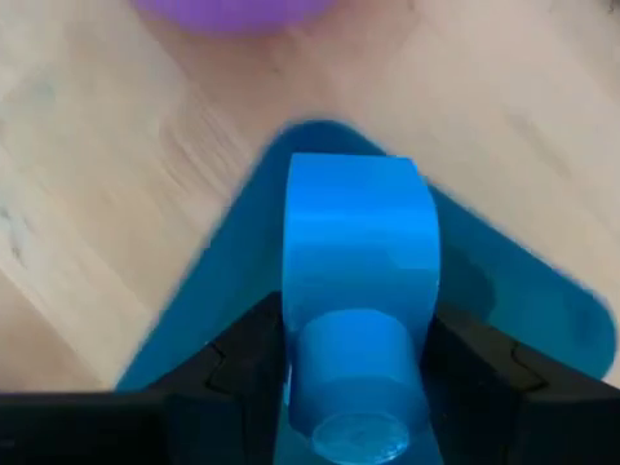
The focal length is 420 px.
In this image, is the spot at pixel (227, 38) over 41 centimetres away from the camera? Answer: no
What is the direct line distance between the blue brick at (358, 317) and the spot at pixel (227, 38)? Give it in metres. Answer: Approximately 0.158 metres.
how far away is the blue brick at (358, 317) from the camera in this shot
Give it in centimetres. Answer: I'd estimate 8.1 centimetres.
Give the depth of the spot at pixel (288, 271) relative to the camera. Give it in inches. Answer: 3.3 inches, roughly.
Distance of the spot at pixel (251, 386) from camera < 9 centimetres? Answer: yes
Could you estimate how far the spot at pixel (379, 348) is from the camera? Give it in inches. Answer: 3.0 inches from the camera.
